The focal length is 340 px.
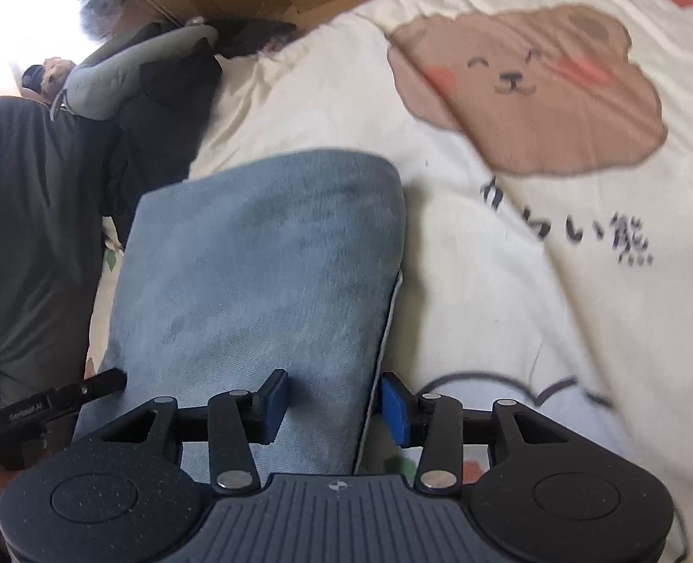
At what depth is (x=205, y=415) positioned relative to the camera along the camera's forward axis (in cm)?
8.1

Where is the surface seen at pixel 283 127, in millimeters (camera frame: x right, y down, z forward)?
(-55, -138, 285)

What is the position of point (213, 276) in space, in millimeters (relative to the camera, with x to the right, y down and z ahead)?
(-69, -3, 170)

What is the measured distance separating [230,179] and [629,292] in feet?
0.683

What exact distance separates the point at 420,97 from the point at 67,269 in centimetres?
53.8

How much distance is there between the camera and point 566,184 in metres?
0.142

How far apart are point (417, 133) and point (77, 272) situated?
0.525m

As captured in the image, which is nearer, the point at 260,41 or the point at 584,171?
the point at 584,171

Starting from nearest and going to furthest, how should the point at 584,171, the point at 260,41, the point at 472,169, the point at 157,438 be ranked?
the point at 157,438 → the point at 584,171 → the point at 472,169 → the point at 260,41

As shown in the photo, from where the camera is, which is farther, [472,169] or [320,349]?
[472,169]

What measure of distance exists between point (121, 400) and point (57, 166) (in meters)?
0.436

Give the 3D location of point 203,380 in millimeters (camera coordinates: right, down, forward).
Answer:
(-69, 47, 152)

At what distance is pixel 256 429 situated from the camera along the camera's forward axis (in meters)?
0.086

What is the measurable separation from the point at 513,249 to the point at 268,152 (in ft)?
0.723

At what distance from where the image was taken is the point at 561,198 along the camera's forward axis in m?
0.141

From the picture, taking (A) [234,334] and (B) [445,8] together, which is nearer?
(A) [234,334]

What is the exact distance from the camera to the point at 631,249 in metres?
0.116

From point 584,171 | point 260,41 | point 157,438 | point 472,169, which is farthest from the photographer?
point 260,41

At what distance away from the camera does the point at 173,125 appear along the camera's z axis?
34.1 cm

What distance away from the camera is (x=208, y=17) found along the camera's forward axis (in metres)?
0.450

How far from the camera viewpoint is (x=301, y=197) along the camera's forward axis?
6.14 inches

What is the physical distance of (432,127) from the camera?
0.636 ft

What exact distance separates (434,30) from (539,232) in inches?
7.97
